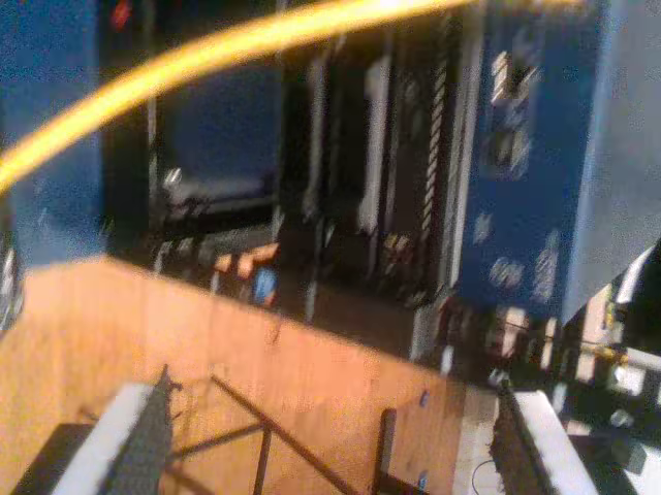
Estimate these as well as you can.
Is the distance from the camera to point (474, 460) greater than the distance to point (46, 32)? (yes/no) Yes
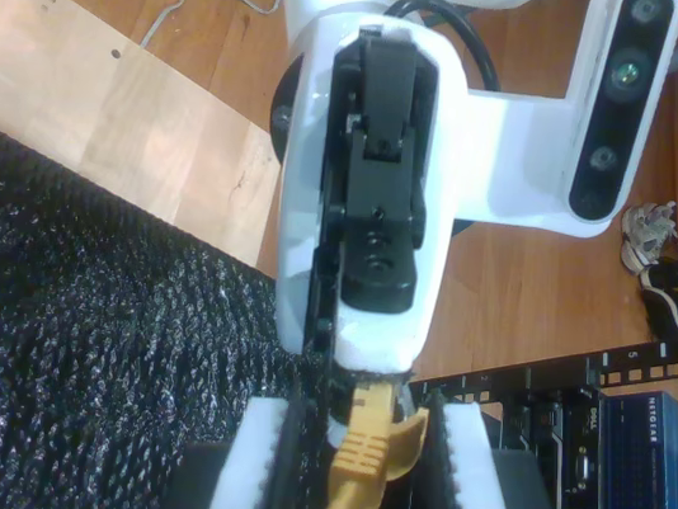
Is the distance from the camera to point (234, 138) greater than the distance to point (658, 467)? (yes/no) Yes
